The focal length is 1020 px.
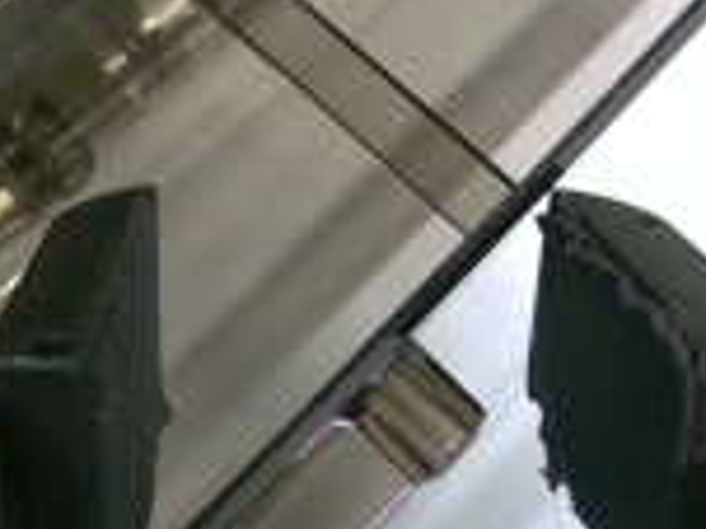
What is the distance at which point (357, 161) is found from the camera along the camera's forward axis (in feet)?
0.51

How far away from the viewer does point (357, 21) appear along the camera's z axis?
0.540 feet

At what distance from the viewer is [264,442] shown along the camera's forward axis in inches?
5.33

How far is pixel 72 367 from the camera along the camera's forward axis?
7.1cm

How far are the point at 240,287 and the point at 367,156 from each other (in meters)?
0.03

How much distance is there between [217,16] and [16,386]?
102mm

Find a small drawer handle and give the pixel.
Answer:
[320, 507]

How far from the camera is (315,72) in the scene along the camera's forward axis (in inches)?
6.32

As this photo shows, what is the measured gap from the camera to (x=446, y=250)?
0.497ft

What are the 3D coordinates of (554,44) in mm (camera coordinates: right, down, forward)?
(32, -36, 166)

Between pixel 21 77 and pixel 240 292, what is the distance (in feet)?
0.16

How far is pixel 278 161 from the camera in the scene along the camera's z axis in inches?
6.09

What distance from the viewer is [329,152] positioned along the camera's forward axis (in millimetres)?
156

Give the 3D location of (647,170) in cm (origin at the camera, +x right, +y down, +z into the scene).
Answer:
(4.5, -1.4, 16.0)
